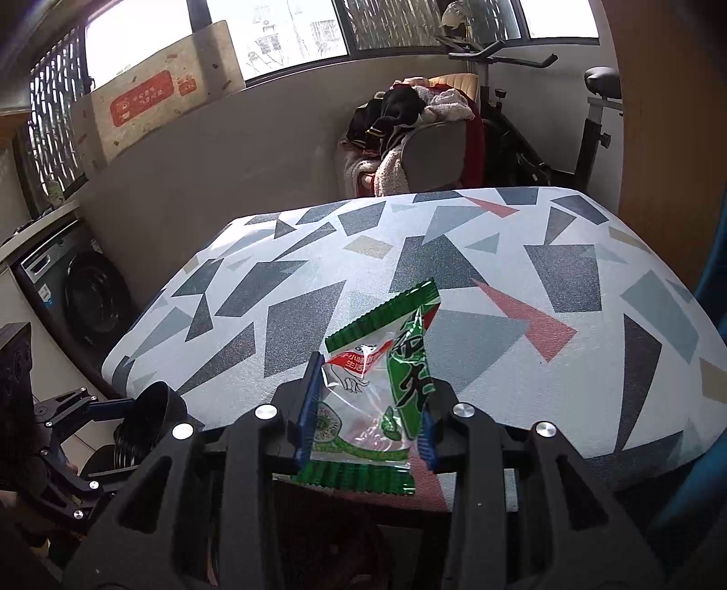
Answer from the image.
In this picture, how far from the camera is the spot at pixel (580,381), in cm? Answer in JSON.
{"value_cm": 17.3}
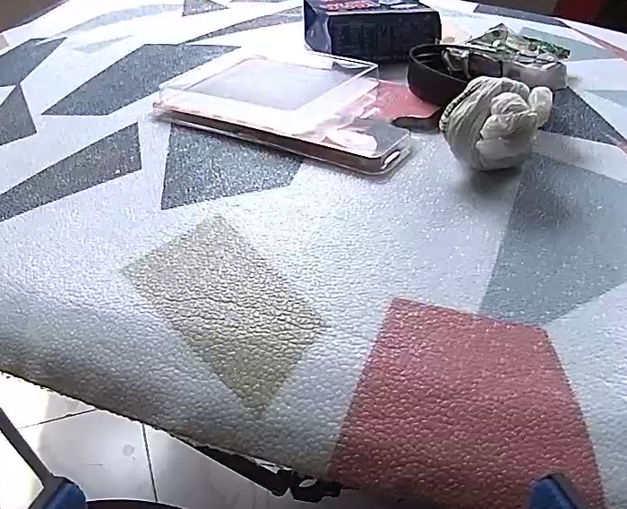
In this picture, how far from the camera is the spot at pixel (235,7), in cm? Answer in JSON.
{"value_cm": 54.8}
